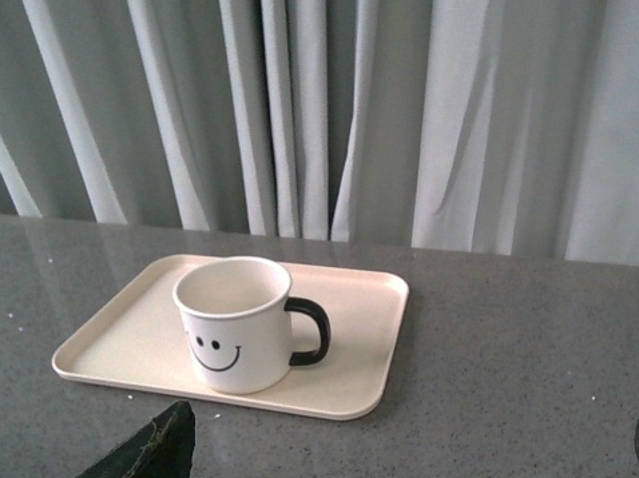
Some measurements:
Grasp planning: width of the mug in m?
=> 0.104 m
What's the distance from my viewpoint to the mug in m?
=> 0.487 m
